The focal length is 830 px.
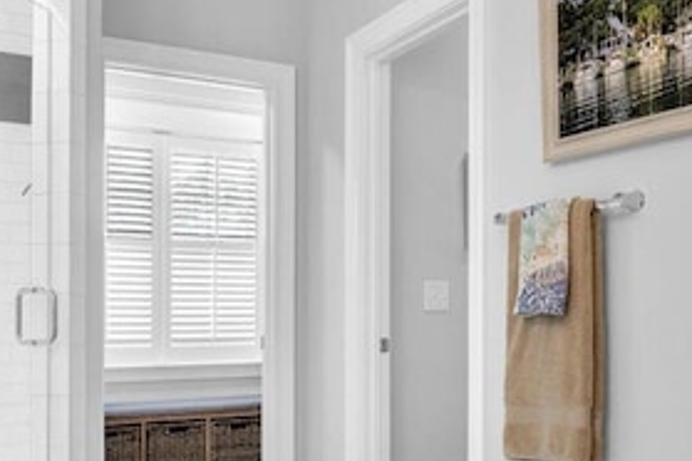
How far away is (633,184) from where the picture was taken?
81.8 inches

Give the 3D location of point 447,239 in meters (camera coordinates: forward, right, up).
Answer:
(3.67, 0.45, -0.05)

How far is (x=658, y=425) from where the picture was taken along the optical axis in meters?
1.95

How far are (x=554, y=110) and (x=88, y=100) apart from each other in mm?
1483

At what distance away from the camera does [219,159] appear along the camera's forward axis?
19.7ft

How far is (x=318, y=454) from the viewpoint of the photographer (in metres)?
3.62

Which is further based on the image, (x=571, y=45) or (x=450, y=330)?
(x=450, y=330)

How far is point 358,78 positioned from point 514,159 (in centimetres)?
112

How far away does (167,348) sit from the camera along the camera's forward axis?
567 cm

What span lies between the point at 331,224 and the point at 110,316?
2.52 metres

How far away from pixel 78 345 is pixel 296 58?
73.5 inches

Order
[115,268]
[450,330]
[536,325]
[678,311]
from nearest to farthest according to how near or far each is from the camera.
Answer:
1. [678,311]
2. [536,325]
3. [450,330]
4. [115,268]

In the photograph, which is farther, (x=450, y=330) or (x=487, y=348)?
(x=450, y=330)

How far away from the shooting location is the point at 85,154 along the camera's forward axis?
272 cm

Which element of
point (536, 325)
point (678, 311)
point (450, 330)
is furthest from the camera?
point (450, 330)

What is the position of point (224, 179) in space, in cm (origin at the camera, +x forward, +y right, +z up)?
(602, -86, 34)

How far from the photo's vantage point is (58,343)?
256cm

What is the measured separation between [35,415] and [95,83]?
3.63 ft

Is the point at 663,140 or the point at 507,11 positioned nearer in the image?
the point at 663,140

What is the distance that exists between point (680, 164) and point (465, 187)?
1.78 meters

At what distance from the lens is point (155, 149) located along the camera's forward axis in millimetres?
5765

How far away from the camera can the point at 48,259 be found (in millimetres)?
2642

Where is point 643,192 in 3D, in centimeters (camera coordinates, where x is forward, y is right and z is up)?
(205, 73, 9)
